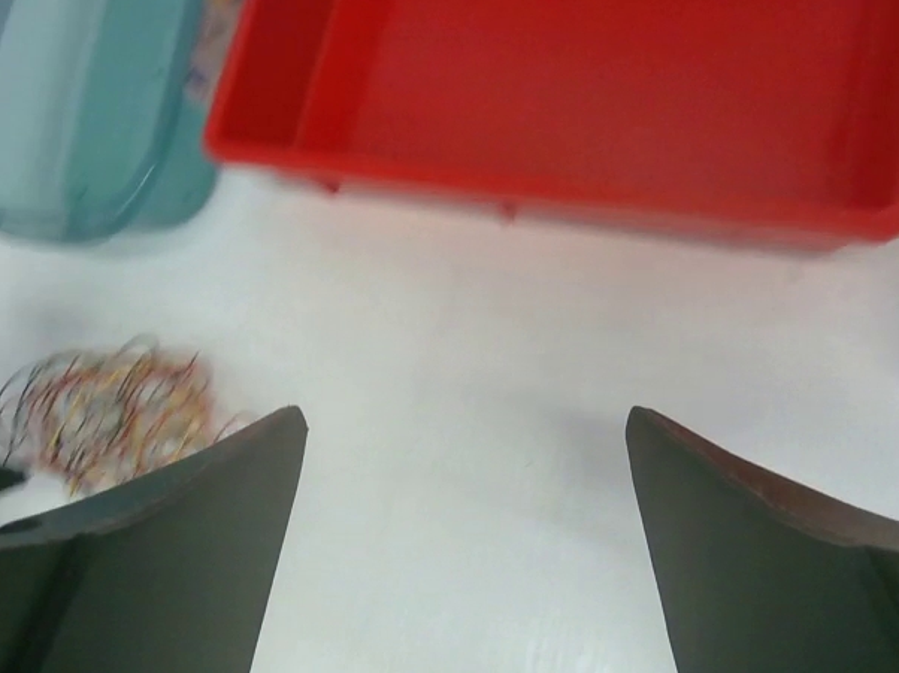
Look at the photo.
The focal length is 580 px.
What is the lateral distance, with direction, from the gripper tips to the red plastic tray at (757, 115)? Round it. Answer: right: 19 centimetres
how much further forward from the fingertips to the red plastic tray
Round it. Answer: 28 centimetres
